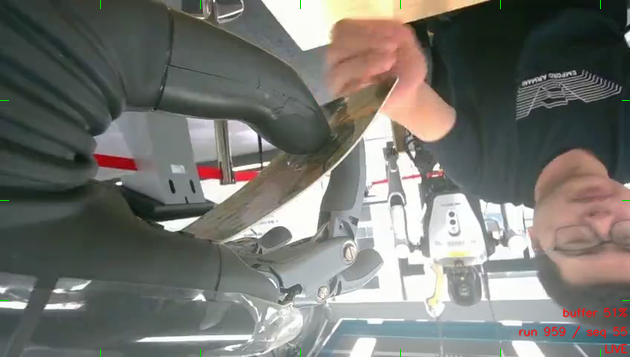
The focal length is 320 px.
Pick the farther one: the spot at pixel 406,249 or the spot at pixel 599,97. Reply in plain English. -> Measured from the camera, the farther of the spot at pixel 406,249 and the spot at pixel 599,97 is the spot at pixel 406,249.
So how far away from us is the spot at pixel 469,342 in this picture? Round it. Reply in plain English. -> The spot at pixel 469,342 appears at a camera distance of 318 centimeters.
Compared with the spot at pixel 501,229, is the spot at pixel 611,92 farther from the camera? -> Nope
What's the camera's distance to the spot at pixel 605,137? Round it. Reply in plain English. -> Relative to the camera, the spot at pixel 605,137 sits at a depth of 50 centimeters.
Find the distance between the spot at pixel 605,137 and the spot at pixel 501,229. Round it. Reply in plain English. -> The distance separating the spot at pixel 605,137 and the spot at pixel 501,229 is roughly 128 centimeters.
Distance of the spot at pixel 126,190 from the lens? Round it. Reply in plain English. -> Seen from the camera, the spot at pixel 126,190 lies at a depth of 106 centimeters.
